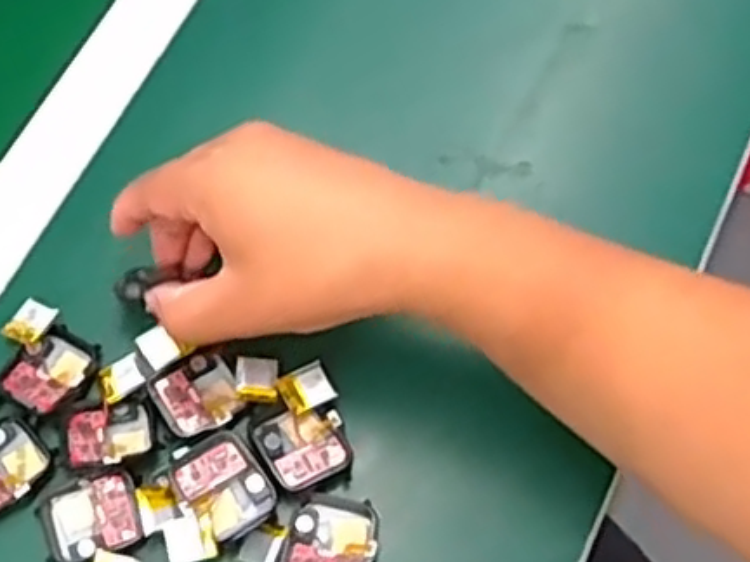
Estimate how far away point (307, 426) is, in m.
0.45
